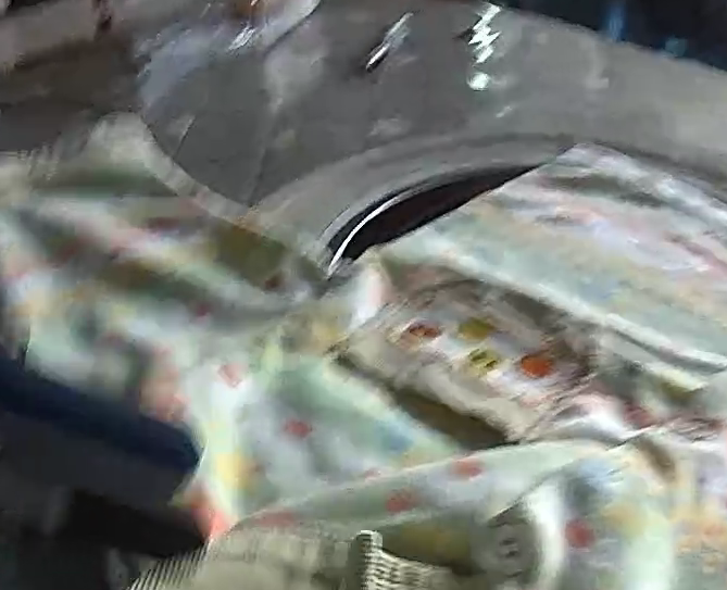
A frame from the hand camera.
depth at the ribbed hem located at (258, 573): 7.4 inches
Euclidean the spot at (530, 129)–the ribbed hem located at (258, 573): 14.0 inches
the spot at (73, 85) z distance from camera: 23.5 inches
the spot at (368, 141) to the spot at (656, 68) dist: 10.7 inches
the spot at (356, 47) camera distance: 24.6 inches
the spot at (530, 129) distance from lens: 18.8 inches
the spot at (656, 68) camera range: 23.3 inches
